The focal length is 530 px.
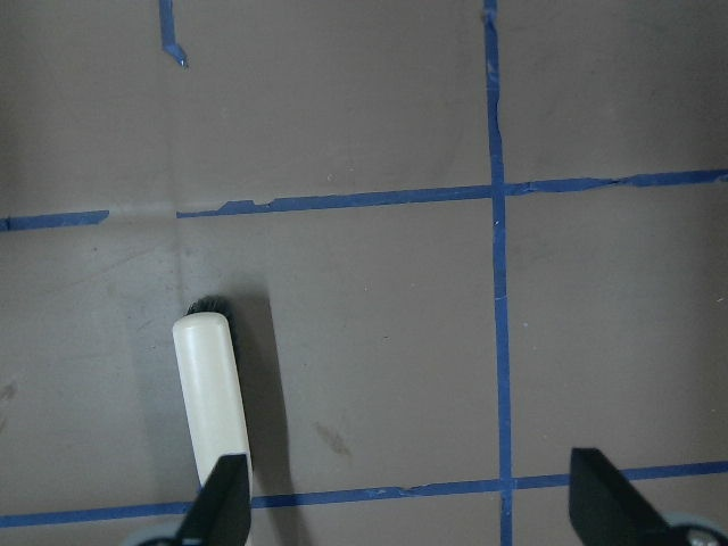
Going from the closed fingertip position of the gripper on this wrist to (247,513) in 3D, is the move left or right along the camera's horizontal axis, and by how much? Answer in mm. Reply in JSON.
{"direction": "left", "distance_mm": 44}

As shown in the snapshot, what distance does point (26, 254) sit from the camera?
1.359ft

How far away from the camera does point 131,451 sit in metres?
0.43

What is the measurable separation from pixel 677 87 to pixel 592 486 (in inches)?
15.33

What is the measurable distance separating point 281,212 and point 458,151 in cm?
14.6

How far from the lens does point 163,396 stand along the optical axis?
0.43 m

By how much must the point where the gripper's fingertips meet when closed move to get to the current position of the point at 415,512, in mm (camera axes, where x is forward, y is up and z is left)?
(278, -141, -29)

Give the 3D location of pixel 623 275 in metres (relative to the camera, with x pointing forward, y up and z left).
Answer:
(0.423, -0.002, -0.206)

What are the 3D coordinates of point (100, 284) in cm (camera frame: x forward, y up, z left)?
(41.8, -0.9, 21.0)

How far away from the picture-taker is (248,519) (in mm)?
145

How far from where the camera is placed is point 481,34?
0.40 meters

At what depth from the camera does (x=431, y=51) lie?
1.326 feet

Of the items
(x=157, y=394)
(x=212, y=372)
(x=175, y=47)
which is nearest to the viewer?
(x=212, y=372)

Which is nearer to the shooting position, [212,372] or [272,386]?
[212,372]

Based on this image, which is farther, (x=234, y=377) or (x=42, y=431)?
(x=42, y=431)

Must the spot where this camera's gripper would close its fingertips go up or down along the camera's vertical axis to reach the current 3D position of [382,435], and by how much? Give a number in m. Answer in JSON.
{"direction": "down", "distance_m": 0.075}

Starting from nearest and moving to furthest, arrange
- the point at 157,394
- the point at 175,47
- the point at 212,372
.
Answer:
the point at 212,372 → the point at 175,47 → the point at 157,394

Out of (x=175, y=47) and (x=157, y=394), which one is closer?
(x=175, y=47)

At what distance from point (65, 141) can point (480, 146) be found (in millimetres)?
321

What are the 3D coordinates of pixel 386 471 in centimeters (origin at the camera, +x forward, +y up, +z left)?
(43.5, -16.3, -1.6)

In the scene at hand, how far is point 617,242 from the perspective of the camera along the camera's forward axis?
420 millimetres

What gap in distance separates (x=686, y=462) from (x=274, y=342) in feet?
1.17

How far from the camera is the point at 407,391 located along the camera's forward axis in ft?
1.41

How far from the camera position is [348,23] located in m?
0.40

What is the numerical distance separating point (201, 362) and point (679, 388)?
37.9 cm

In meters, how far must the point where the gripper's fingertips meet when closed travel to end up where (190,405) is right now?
0.26

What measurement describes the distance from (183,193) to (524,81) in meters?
0.28
